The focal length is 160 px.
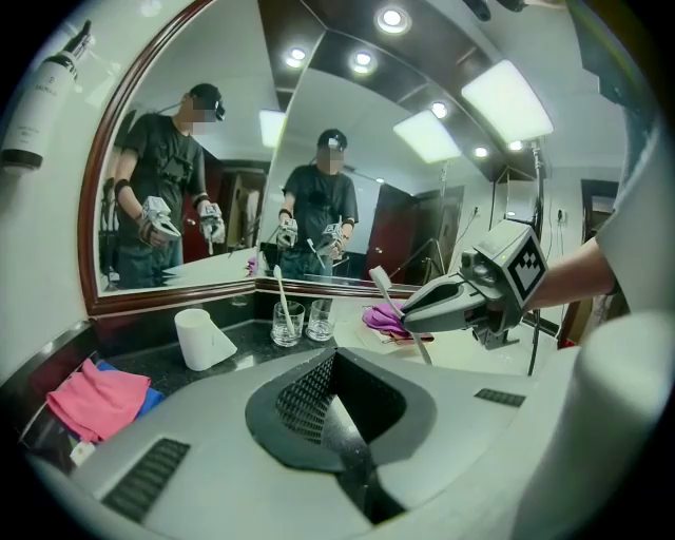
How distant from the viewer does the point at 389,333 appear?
403mm

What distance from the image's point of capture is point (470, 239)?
4.223ft

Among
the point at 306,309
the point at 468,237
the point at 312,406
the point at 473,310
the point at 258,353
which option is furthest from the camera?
the point at 468,237

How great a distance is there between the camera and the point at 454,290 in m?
0.191

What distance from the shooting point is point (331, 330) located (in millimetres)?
432

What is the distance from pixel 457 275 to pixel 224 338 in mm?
423

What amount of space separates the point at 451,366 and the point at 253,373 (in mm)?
541

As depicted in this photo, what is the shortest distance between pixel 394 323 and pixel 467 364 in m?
0.292

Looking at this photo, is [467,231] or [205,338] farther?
[467,231]

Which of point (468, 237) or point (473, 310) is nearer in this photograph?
point (473, 310)

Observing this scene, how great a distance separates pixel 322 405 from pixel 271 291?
38.8cm

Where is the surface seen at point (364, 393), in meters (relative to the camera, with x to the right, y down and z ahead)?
(0.017, 0.069, 0.073)

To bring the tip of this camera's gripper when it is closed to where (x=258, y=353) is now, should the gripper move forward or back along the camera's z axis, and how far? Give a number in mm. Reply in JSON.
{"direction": "forward", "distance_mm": 206}

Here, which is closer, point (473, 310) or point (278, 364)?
point (278, 364)

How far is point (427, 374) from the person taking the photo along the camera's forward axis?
0.207 feet

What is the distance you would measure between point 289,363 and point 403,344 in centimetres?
38.6

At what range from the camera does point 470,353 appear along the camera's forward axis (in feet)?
1.375

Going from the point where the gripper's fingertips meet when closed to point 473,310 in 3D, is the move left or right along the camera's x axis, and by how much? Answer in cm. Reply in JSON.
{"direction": "right", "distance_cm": 15.7}

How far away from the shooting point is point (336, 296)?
0.496 meters

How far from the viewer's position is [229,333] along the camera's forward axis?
0.348 meters

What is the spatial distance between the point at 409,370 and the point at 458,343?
0.655 meters

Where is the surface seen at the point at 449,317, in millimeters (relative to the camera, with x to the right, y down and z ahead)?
(134, 58, 154)

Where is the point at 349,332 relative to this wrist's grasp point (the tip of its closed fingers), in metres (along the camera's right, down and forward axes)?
(0.044, 0.154, 0.369)

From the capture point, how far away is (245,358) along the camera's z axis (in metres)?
0.291

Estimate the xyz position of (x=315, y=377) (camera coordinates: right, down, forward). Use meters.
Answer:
(-0.010, 0.062, 0.079)

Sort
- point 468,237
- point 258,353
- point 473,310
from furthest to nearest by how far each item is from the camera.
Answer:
point 468,237 → point 258,353 → point 473,310

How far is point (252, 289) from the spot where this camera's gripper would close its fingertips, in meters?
0.376
